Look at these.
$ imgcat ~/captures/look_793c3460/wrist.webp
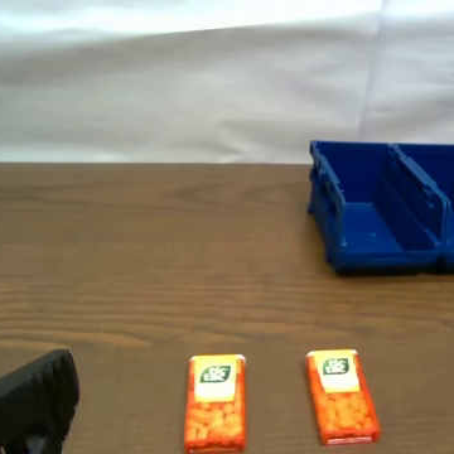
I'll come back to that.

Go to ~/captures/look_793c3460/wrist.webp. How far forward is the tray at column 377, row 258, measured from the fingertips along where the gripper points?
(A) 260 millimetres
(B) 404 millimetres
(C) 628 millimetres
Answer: A
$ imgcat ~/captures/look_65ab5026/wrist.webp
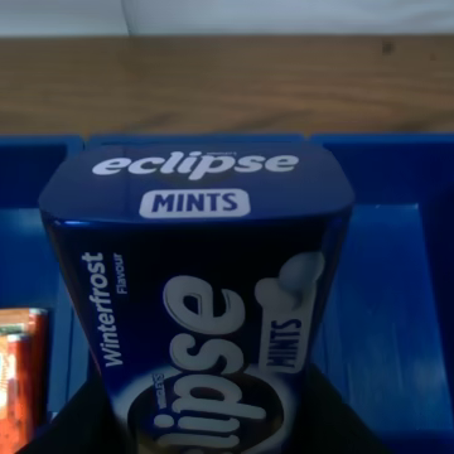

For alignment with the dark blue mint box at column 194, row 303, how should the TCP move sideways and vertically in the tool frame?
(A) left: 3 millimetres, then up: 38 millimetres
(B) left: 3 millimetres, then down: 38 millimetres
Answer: A
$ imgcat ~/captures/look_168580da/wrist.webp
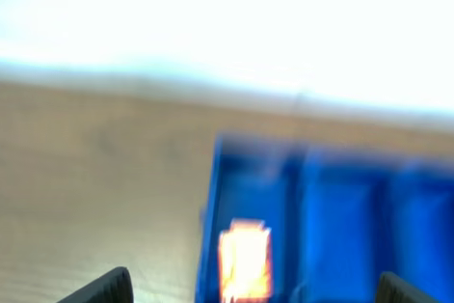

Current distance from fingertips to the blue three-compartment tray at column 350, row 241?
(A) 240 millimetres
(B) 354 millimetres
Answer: B
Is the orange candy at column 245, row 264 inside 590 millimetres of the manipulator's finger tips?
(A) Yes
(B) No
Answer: A
